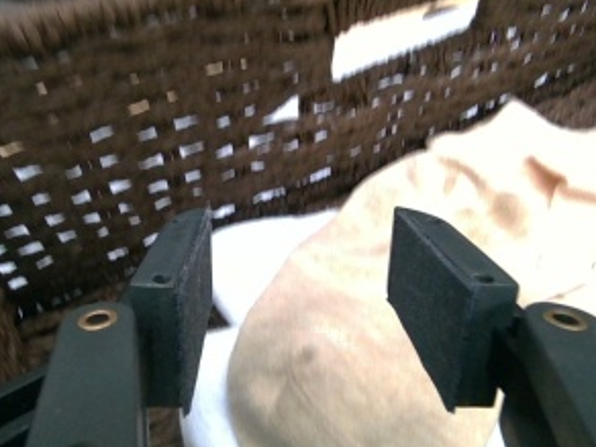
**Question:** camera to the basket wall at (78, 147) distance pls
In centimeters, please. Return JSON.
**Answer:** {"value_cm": 13.6}

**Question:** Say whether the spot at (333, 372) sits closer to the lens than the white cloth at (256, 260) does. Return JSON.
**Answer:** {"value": true}

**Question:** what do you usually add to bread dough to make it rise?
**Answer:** yeast

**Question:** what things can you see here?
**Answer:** a dark brown woven basket, beige cloth, white material, black gripper fingers

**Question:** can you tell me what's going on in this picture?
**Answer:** two black gripper fingers are held open over a pale beige cloth and some white material, with a dark brown woven basket wall behind them.

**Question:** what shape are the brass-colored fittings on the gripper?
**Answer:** round, like rings

